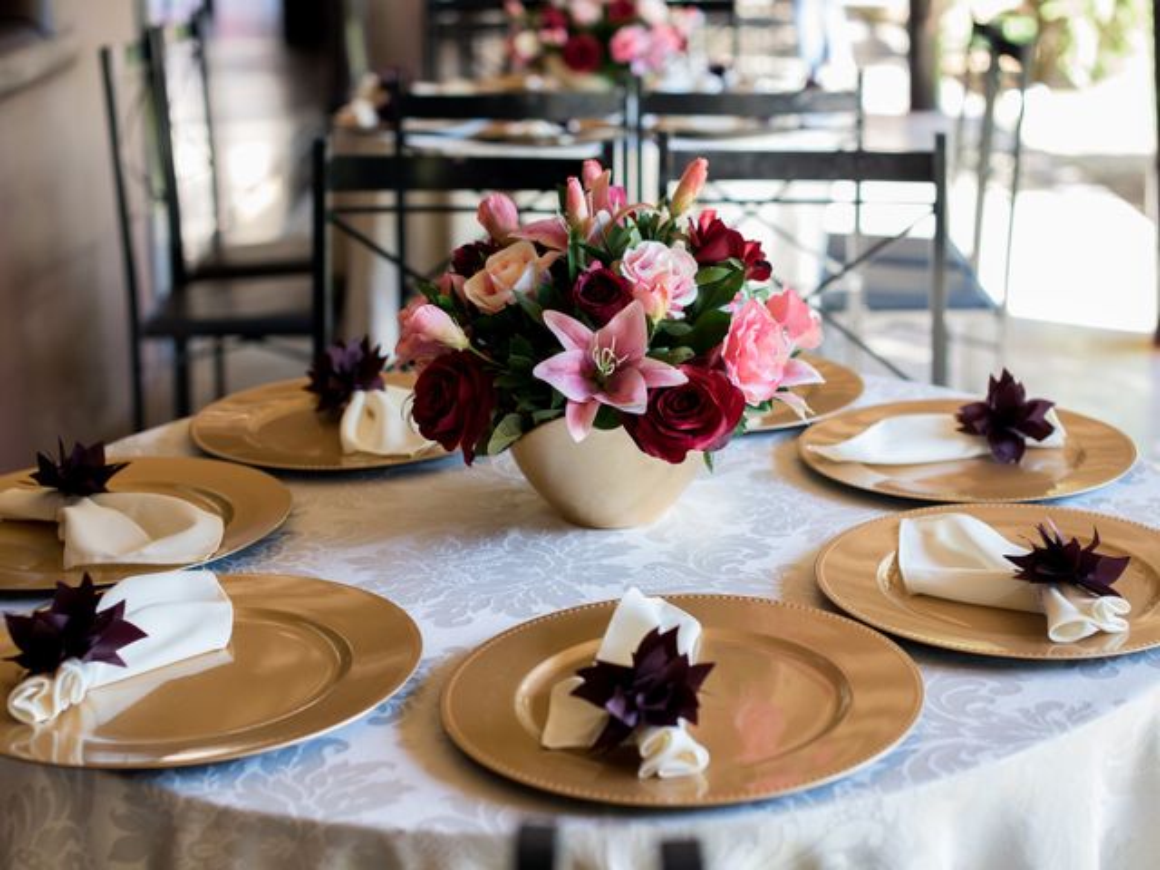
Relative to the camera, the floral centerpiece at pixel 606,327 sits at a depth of 1.90 metres.
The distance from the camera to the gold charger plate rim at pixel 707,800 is 1.62 metres.
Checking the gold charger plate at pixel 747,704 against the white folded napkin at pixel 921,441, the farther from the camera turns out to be the white folded napkin.
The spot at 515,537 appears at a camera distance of 2.09 metres.
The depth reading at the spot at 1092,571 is 1.85 metres.
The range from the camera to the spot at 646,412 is 1.92 metres.
